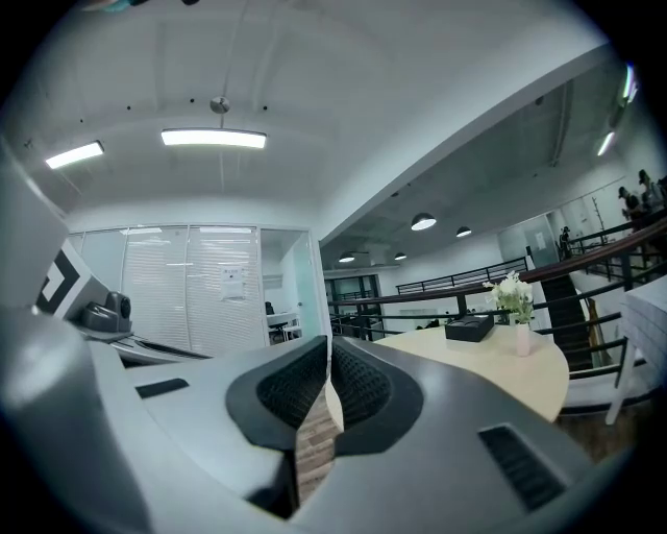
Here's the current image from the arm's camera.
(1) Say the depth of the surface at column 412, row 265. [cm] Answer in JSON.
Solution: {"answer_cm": 655.1}
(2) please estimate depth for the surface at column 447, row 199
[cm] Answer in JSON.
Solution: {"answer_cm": 402.3}
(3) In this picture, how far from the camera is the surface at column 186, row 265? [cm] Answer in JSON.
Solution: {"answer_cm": 171.0}
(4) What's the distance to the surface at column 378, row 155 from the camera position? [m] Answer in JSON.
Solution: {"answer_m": 1.559}
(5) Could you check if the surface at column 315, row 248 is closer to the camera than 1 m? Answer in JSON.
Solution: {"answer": false}
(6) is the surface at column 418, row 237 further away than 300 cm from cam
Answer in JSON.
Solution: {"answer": true}
